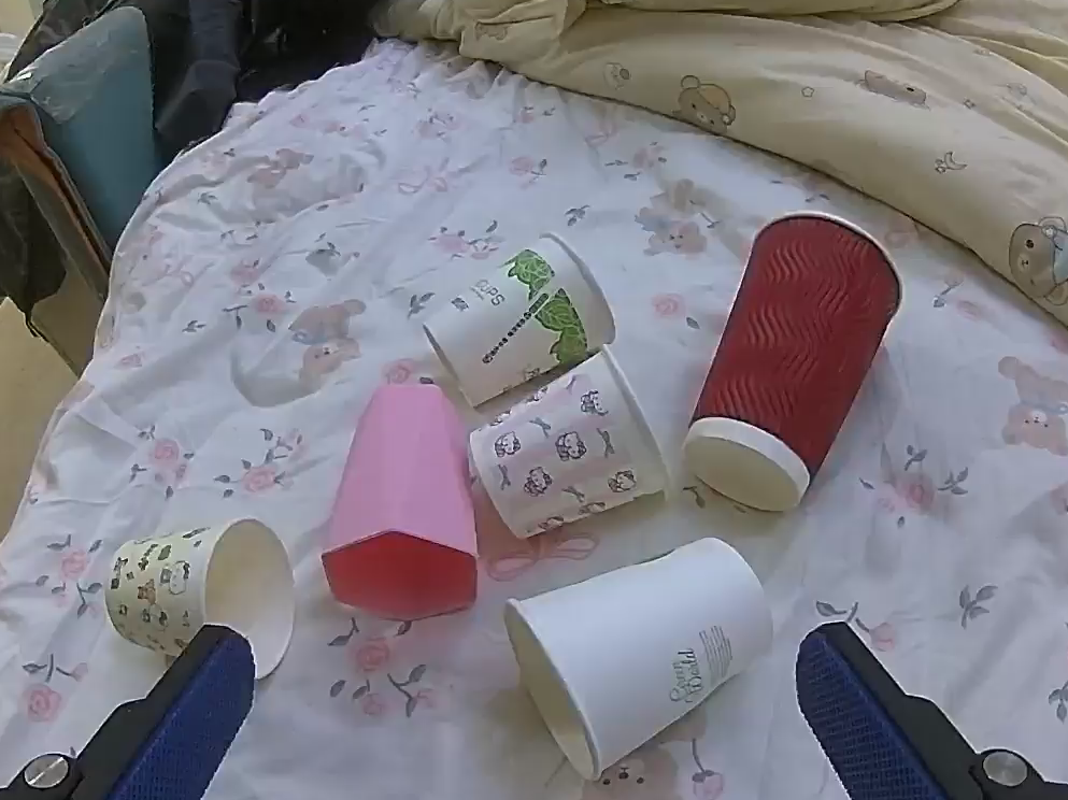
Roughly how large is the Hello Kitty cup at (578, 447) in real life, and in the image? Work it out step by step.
Actual span ≈ 7.1 cm
Edges: (487, 494), (643, 414)
Span in pixels = √((643 − 487)² + (494 − 414)²) = 175 px
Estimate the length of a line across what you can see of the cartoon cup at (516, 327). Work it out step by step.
Actual span ≈ 8.5 cm
Edges: (449, 370), (595, 277)
Span in pixels = √((595 − 449)² + (370 − 277)²) = 173 px
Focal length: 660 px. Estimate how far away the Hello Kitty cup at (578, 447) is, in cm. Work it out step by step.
Distance = focal length × actual span / span in pixels = 660 × 7.1 / 175 = 26.8 cm
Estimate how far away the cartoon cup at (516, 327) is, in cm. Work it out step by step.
Distance = focal length × actual span / span in pixels = 660 × 8.5 / 173 = 32.4 cm
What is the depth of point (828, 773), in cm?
20.6
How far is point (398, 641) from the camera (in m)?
0.280
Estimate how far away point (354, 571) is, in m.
0.258
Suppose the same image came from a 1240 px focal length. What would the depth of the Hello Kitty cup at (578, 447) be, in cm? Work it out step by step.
Distance = focal length × actual span / span in pixels = 1240 × 7.1 / 175 = 50.3 cm
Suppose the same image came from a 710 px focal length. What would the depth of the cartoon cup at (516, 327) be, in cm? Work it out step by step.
Distance = focal length × actual span / span in pixels = 710 × 8.5 / 173 = 34.9 cm
